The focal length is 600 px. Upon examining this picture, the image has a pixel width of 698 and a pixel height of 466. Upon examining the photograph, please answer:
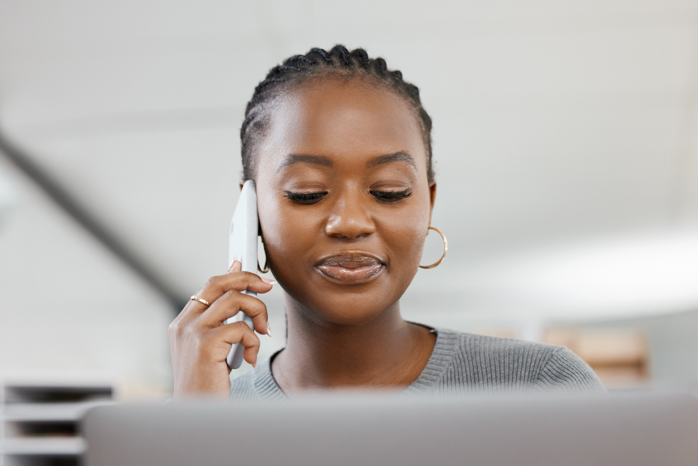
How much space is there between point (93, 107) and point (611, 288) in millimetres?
7101

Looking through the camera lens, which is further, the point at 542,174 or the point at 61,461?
the point at 542,174

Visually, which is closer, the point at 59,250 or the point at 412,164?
the point at 412,164

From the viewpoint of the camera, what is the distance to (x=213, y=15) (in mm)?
2625

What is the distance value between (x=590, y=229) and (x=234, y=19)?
4377 millimetres

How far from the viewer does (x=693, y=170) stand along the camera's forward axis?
4387 millimetres

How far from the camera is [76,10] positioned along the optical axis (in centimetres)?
257

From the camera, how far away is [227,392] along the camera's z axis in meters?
0.86

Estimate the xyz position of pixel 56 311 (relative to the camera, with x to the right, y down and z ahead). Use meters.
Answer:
(-2.39, 0.64, 4.90)

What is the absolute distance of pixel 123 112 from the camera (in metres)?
3.41

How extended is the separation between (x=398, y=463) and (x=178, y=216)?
199 inches

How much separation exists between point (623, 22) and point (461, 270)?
478 cm

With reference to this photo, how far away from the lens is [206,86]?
3170 millimetres

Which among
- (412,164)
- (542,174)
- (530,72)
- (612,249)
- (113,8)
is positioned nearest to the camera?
(412,164)

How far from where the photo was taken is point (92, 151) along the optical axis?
154 inches

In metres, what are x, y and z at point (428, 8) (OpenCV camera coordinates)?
(0.35, -0.99, 2.65)

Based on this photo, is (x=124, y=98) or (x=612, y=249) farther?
(x=612, y=249)

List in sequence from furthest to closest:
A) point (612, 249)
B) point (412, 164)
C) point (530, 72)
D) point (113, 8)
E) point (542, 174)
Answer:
point (612, 249), point (542, 174), point (530, 72), point (113, 8), point (412, 164)

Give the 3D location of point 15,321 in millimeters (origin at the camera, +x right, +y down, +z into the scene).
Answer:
(-2312, 610, 4164)

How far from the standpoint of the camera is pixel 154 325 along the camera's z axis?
27.4 feet

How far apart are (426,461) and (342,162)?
2.05 feet

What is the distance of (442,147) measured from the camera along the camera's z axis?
4055 millimetres

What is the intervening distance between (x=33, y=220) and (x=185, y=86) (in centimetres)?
221
